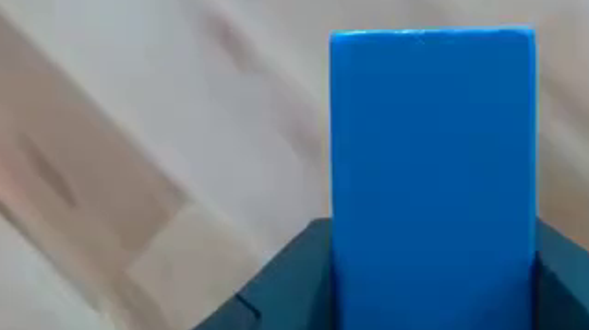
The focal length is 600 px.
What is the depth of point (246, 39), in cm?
17.6
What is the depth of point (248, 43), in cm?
17.6
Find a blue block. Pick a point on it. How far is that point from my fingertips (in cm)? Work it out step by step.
Where the fingertips would meet: pixel (418, 244), depth ≈ 10.9 cm
Blue block: pixel (431, 85), depth ≈ 8.6 cm
Ahead = object depth - fingertip depth = 8.6 - 10.9 = -2.3 cm
Right of the fingertips ≈ 0.0 cm
Down from the fingertips ≈ -2.7 cm
Distance = √(ahead² + right² + down²) = √((-2.3)² + 0.0² + (-2.7)²) = 3.5 cm
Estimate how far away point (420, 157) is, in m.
0.087
